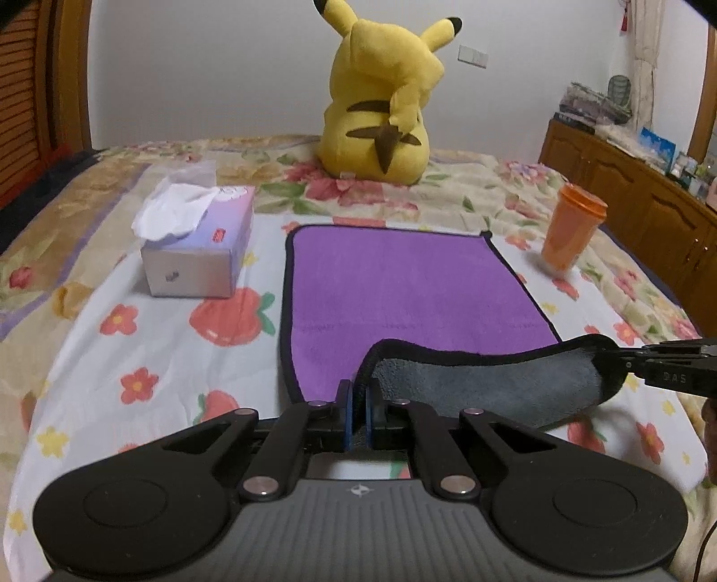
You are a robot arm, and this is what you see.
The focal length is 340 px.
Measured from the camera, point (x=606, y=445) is 229 mm away.
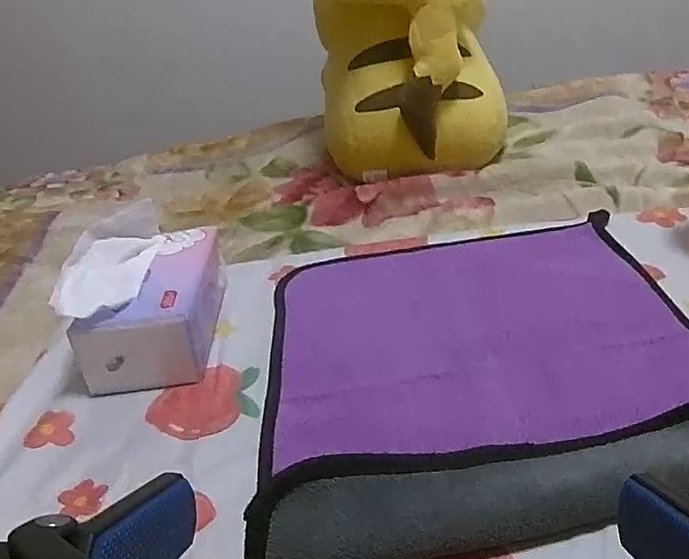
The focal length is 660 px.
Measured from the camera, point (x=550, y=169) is 765 mm away.
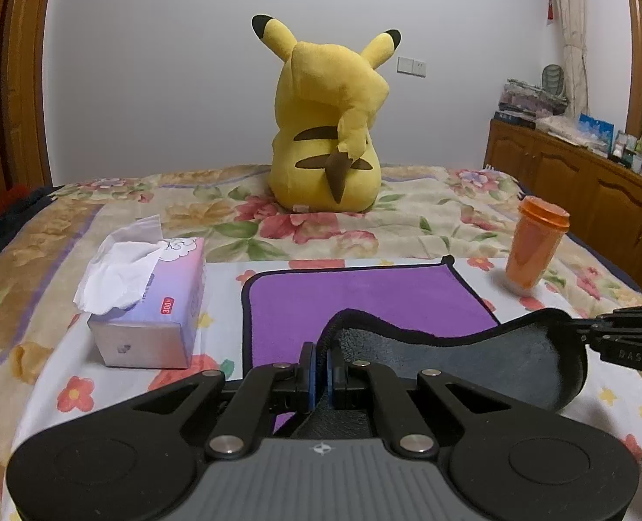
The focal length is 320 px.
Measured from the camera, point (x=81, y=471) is 38 mm away.
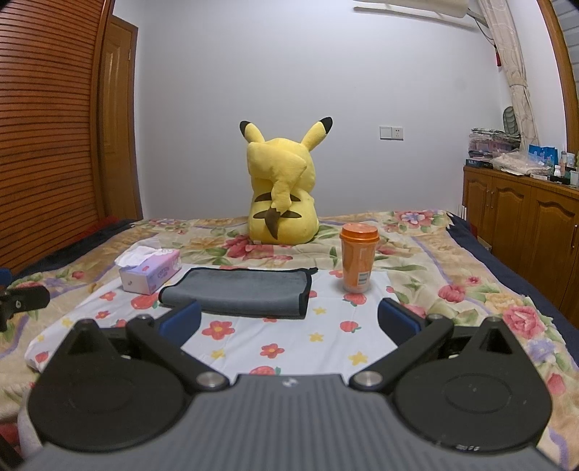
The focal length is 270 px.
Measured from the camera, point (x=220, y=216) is 2000 mm away.
